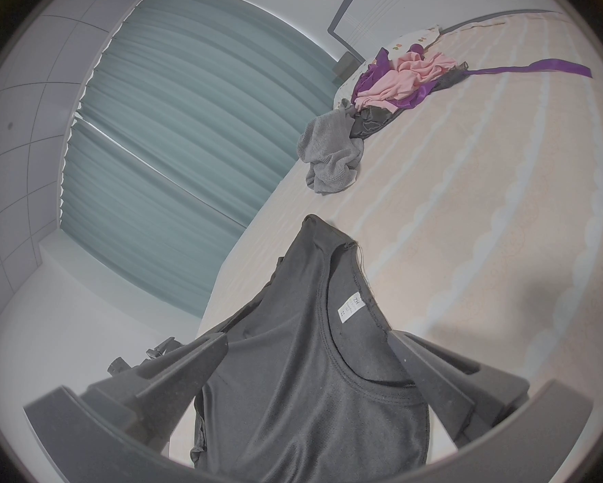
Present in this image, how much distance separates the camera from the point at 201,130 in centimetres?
123.0

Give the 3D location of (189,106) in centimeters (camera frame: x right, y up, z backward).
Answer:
(-93.2, 113.2, -111.0)

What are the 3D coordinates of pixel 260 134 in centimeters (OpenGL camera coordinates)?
(-33.9, 89.2, -132.6)

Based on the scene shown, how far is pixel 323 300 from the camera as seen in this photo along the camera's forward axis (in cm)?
20.8

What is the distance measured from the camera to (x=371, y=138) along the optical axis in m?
0.37

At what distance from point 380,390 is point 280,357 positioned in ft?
0.49

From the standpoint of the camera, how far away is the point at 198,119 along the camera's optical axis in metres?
1.18

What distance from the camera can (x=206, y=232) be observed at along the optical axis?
5.482 feet

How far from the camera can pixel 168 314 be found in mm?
1951

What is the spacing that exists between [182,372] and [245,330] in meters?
0.33

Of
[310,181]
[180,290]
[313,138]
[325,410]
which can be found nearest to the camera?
[325,410]

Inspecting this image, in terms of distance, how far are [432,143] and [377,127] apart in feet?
0.70

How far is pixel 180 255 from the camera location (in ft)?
5.70

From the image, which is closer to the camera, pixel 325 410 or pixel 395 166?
pixel 325 410

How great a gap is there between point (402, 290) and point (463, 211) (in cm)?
9.3

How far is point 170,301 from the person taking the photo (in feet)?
6.66

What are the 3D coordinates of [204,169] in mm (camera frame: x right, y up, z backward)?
(-857, 640, -1388)

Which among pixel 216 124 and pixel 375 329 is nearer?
pixel 375 329

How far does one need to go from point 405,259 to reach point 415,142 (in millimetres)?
203

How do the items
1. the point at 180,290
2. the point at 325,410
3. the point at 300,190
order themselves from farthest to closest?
the point at 180,290 > the point at 300,190 > the point at 325,410

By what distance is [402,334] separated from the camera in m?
0.08

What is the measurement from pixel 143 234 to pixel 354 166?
2.21 metres
